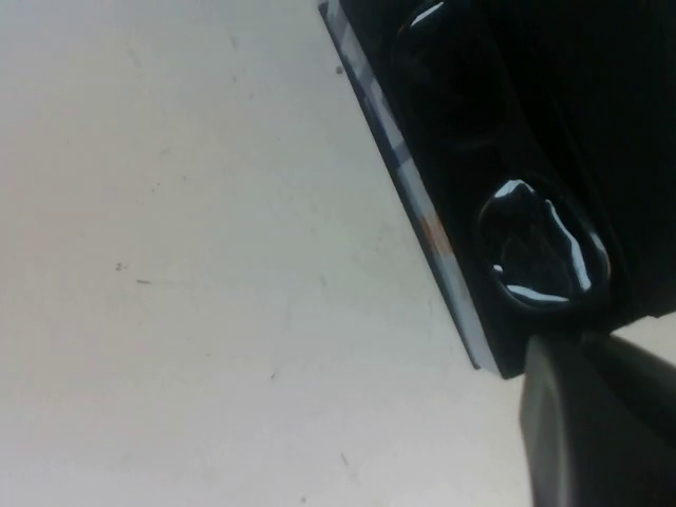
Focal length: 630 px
Q1. What is the depth value of the shiny lens at (544, 248)? Give it in centimetres. No need to be exact. Answer in a sentence. Not visible? Then just say NOT_FOUND.
A1. In this image, the depth of the shiny lens at (544, 248) is roughly 25 centimeters.

Q2. Where along the depth axis is the point at (362, 142), counting from the camera? Give it in centimetres. No need to be exact. Answer in a sentence.
A2. Seen from the camera, the point at (362, 142) lies at a depth of 28 centimeters.

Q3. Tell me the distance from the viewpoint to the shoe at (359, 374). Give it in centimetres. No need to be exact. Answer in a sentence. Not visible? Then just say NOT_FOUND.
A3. NOT_FOUND

Q4. camera to the point at (131, 187) distance pls
Give it in centimetres. No need to be exact. Answer in a sentence.
A4. The depth at the point at (131, 187) is 27 centimeters.

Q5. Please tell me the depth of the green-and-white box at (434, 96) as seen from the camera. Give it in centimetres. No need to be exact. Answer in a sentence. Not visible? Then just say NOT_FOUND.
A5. NOT_FOUND

